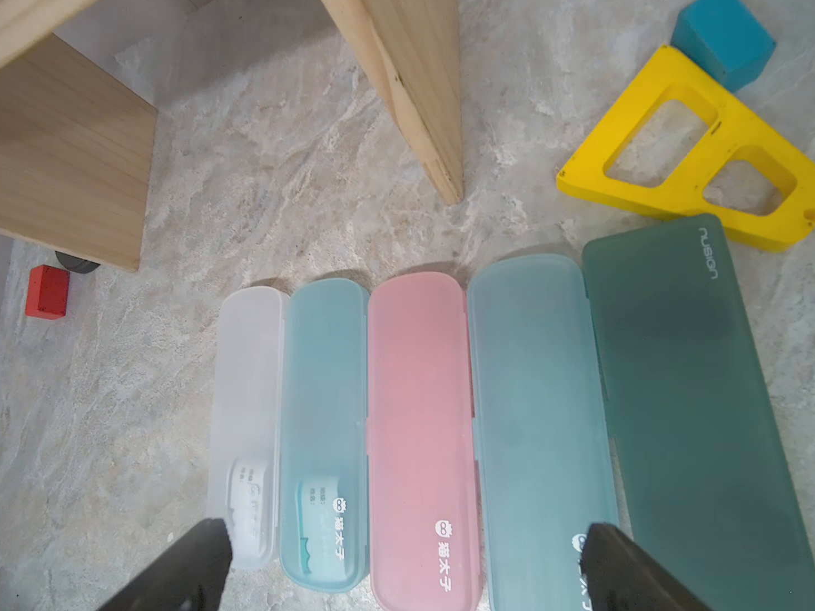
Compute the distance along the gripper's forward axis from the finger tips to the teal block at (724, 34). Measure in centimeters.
19.9 centimeters.
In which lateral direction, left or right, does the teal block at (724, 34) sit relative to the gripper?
Right.
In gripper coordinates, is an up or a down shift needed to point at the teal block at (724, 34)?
Up.
